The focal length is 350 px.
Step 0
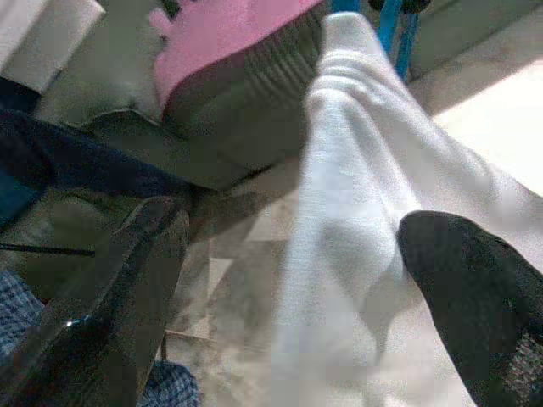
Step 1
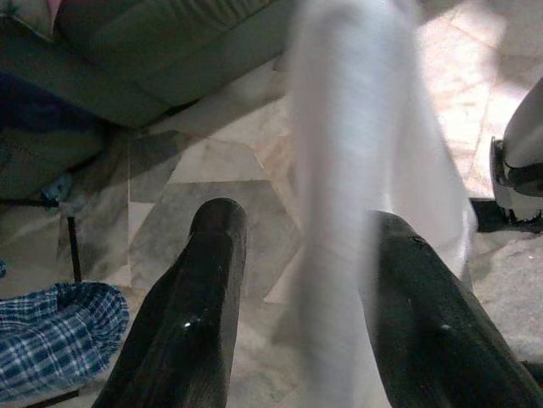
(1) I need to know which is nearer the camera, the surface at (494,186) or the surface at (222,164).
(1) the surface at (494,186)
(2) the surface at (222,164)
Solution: (1) the surface at (494,186)
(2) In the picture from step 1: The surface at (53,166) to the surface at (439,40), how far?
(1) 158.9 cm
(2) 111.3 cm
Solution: (2) 111.3 cm
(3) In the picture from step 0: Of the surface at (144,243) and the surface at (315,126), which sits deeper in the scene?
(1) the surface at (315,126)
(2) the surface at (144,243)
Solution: (1) the surface at (315,126)
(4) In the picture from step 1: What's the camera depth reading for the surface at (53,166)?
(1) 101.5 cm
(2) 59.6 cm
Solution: (1) 101.5 cm
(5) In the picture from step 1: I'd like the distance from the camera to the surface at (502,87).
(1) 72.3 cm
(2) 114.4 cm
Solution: (1) 72.3 cm
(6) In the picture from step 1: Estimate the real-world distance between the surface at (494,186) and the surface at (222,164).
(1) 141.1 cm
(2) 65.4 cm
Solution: (2) 65.4 cm
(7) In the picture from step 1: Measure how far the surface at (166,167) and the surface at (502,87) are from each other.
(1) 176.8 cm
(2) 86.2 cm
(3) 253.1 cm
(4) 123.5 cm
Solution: (2) 86.2 cm
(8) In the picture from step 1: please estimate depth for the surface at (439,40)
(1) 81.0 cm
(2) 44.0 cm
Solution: (1) 81.0 cm
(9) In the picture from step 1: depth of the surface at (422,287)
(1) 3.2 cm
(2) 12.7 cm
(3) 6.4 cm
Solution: (3) 6.4 cm
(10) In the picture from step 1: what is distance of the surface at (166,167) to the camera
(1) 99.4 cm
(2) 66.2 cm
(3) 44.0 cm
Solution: (1) 99.4 cm
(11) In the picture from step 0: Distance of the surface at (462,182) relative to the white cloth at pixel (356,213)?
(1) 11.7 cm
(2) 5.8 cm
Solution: (2) 5.8 cm
